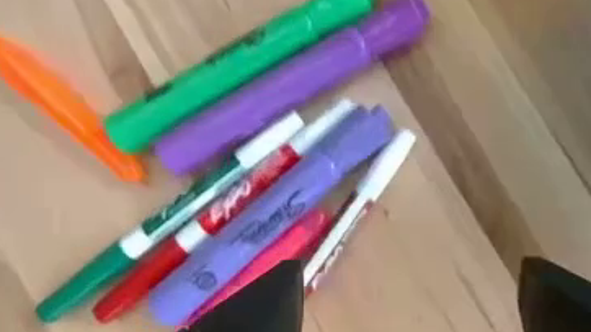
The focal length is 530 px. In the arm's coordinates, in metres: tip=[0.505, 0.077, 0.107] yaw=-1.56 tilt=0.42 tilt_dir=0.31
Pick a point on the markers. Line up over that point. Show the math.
Markers: pixel (240, 167)
Where the gripper would land: (429, 242)
Error right in the image ≈ -0.078 m
Error up in the image ≈ 0.030 m
Image right, in the arm's axes = (cos(yaw), sin(yaw)) = (cos(-1.56), sin(-1.56)) = (0.011, -1.000)
Image up, in the arm's axes = (-sin(yaw), cos(yaw)) = (1.000, 0.011)
Move = error right · image right + error up · image up = -0.078 · (0.011, -1.000) + 0.030 · (1.000, 0.011) = (0.029, 0.078) m
Target = tip + move = (0.505, 0.077) + (0.029, 0.078) = (0.534, 0.155) m
Distance to move = √(0.029² + 0.078²) = 0.083 m
Already lined up (within 0.02 m)? 0.083 ≥ 0.02, so no
